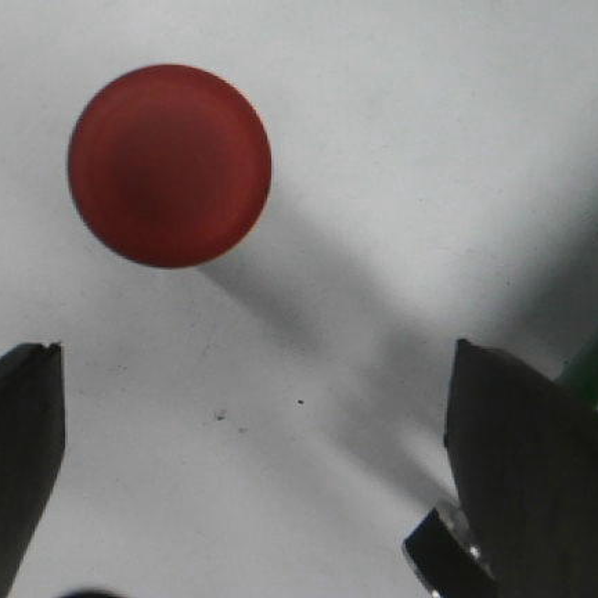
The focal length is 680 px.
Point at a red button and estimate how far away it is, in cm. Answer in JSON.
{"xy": [169, 148], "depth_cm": 12.6}
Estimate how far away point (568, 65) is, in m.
0.208
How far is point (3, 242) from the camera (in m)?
0.198
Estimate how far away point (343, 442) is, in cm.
21.3
